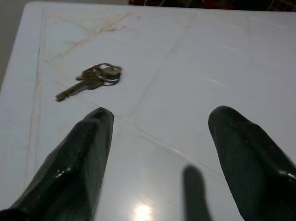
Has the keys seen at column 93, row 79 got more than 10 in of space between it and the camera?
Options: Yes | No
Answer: No
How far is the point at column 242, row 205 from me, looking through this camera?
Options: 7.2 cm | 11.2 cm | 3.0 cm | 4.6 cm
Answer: 7.2 cm
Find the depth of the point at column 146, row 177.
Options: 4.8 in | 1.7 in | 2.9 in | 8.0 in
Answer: 4.8 in
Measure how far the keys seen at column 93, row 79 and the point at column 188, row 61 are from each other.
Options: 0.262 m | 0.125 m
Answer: 0.125 m
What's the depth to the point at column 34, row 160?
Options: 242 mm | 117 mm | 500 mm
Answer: 117 mm
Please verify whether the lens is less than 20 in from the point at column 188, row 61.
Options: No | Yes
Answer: Yes
